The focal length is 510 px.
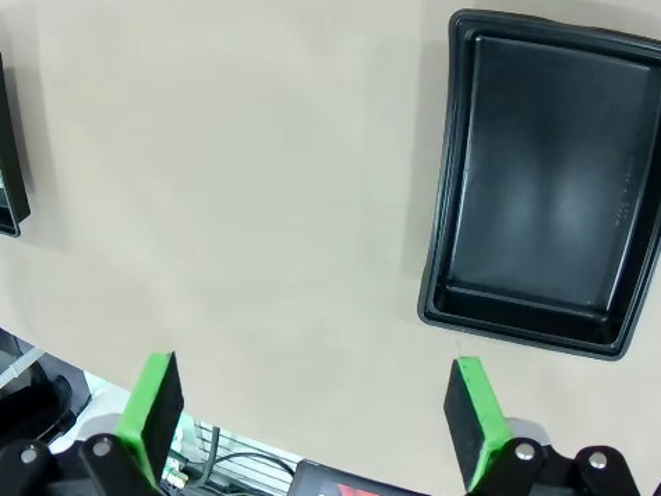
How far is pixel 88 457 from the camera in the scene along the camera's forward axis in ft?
0.28

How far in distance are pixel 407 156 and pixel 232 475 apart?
0.67m

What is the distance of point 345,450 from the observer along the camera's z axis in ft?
1.45

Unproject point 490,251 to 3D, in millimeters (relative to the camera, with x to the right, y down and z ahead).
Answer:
(103, 3, 311)

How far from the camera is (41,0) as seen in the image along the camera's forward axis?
0.35 m

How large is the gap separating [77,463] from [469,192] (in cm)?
26.4

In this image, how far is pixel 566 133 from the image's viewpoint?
0.862ft

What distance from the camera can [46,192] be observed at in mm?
442

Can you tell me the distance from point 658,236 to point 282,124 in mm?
245

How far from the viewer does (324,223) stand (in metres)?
0.35

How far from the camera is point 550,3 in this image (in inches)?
9.22

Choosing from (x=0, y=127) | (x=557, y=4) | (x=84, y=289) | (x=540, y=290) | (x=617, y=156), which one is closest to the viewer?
(x=557, y=4)

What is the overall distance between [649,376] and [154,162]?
1.355 feet

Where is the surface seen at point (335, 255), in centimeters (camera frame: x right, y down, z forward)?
(0.4, 0.5, 35.4)

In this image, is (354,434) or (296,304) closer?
(296,304)

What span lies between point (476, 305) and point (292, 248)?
0.14m

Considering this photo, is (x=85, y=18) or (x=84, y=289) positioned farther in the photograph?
(x=84, y=289)

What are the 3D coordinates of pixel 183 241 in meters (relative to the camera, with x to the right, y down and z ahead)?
(-0.121, -0.005, 0.400)

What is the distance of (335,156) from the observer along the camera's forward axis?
1.053 feet

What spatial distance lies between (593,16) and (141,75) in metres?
0.31

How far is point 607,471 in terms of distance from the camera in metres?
0.09

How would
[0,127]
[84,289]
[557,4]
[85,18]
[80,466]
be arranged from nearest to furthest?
[80,466]
[557,4]
[85,18]
[0,127]
[84,289]
